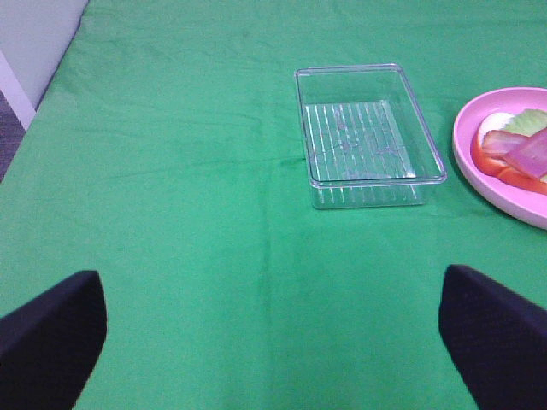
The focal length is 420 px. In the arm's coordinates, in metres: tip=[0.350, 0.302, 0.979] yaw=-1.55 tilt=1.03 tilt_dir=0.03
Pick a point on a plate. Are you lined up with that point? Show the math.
Plate: at (526, 205)
Spot straight below the gripper: below the image
Gap right in the image ≈ 0.266 m
Gap up in the image ≈ 0.206 m
Image right, in the arm's axes = (cos(yaw), sin(yaw)) = (cos(-1.55), sin(-1.55)) = (0.021, -1.000)
Image up, in the arm's axes = (-sin(yaw), cos(yaw)) = (1.000, 0.021)
Move = gap right × image right + gap up × image up = 0.266 × (0.021, -1.000) + 0.206 × (1.000, 0.021) = (0.212, -0.262) m
Goal = tip + move = (0.350, 0.302) + (0.212, -0.262) = (0.562, 0.040) m
Length of the move = √(0.212² + (-0.262)²) = 0.337 m
Lined up (within 0.02 m)? 0.337 ≥ 0.02, so no
